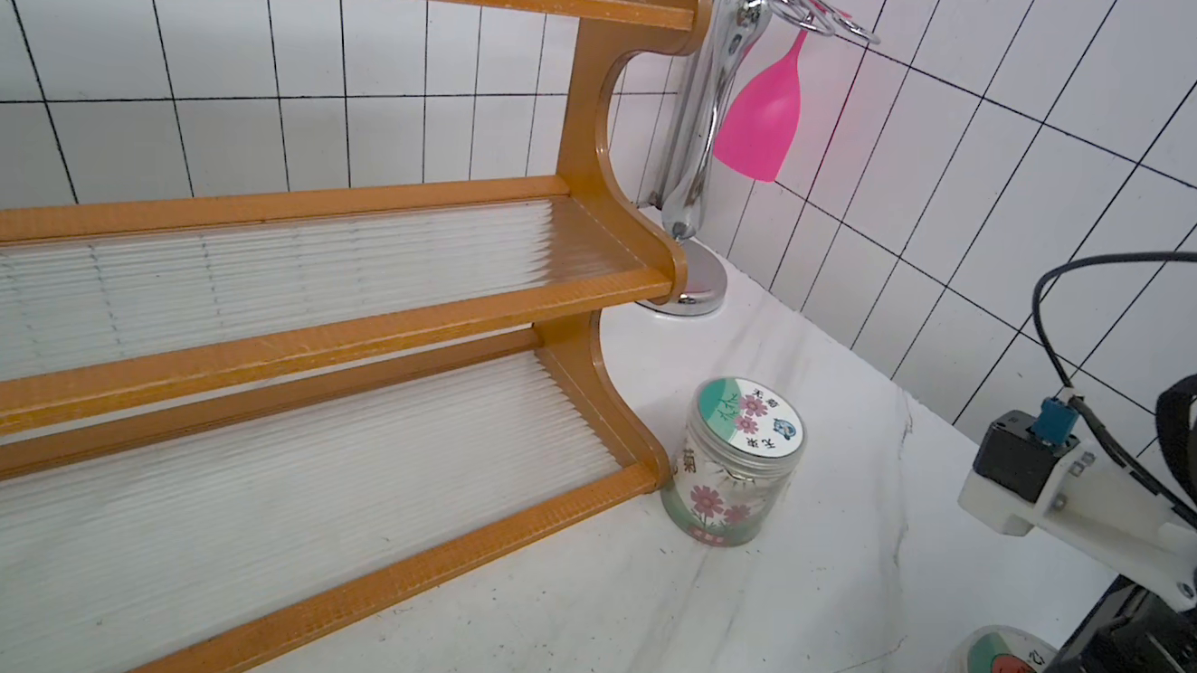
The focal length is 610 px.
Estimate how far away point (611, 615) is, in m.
0.381
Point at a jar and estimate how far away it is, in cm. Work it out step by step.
Location: (742, 451)
Edge pixels: (704, 541), (762, 386)
Size in the image = sqrt((762 - 704)**2 + (541 - 386)**2) = 165 px
Physical size ~ 11.1 cm
Distance = focal length * physical size / size in the image = 610 * 11.1 / 165 = 41.0 cm
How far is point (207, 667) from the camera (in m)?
0.300
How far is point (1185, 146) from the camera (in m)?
0.491
